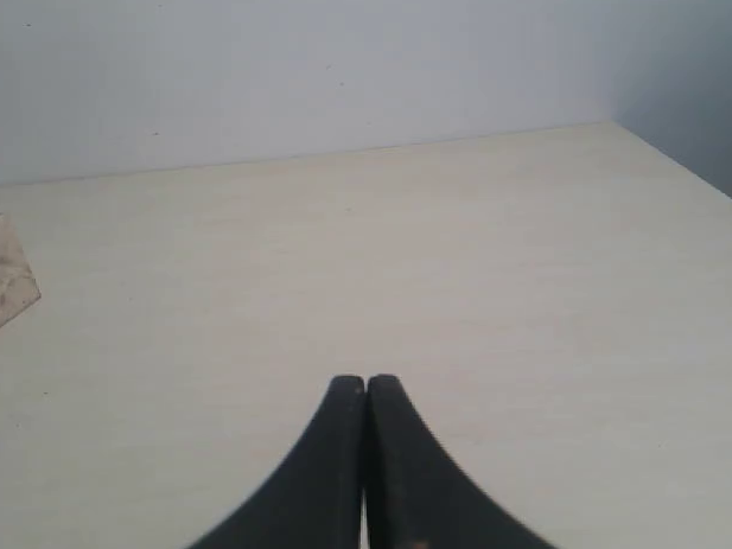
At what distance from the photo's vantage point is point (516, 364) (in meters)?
0.376

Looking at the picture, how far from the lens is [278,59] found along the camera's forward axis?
604 mm

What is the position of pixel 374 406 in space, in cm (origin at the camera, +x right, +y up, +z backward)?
(0.1, -2.3, -10.1)

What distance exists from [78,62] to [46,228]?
173 mm

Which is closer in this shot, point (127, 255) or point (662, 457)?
point (662, 457)

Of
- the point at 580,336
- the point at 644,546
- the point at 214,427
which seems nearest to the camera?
the point at 644,546

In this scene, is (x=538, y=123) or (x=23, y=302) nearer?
(x=23, y=302)

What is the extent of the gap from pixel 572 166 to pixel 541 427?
1.178 feet

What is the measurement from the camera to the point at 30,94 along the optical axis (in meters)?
0.598

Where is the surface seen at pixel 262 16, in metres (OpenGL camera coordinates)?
(-0.102, 0.256, -0.574)

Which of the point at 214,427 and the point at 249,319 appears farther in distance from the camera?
the point at 249,319

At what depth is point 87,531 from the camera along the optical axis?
11.65 inches

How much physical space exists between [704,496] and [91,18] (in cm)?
61.7

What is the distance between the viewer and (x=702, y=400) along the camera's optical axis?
348 mm

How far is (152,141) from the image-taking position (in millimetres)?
645

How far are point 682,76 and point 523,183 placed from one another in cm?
26.0

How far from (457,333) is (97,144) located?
0.465 meters

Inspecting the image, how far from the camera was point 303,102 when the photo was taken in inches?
25.04

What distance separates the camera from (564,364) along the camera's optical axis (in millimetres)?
375

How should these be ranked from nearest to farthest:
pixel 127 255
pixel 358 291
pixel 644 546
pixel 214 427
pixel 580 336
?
pixel 644 546 → pixel 214 427 → pixel 580 336 → pixel 358 291 → pixel 127 255

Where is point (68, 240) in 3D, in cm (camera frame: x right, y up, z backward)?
(-27.0, 3.1, -53.3)

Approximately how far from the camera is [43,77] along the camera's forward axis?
0.589 metres

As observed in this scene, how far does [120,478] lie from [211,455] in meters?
0.048
